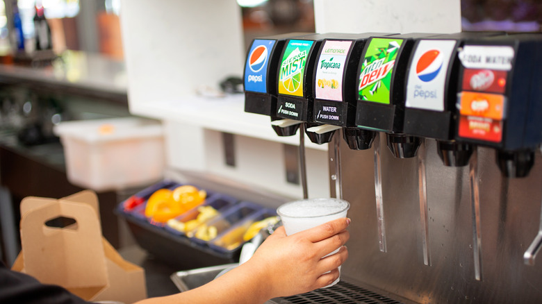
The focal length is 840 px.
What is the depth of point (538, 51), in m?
0.947
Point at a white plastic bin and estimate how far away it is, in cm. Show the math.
Location: (112, 153)
Edges: (64, 150), (164, 153)
Span in pixels = √((164 − 64)² + (153 − 150)²) = 100 px
True span ≈ 28.0 cm
Distance from the camera = focal length × true span / span in pixels = 840 × 28.0 / 100 = 235.2 cm
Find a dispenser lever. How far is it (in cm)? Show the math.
Location: (476, 212)
Edges: (474, 147), (479, 280)
Span in pixels = √((479 − 474)² + (280 − 147)²) = 133 px
True span ≈ 17.6 cm
Distance from the camera = focal length × true span / span in pixels = 840 × 17.6 / 133 = 111.2 cm
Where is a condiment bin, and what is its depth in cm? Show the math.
Location: (176, 239)
Edges: (115, 211), (260, 212)
Span in pixels = √((260 − 115)² + (212 − 211)²) = 145 px
True span ≈ 31.0 cm
Distance from the camera = focal length × true span / span in pixels = 840 × 31.0 / 145 = 179.6 cm
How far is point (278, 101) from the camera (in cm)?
119.3
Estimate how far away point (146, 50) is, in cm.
184.8
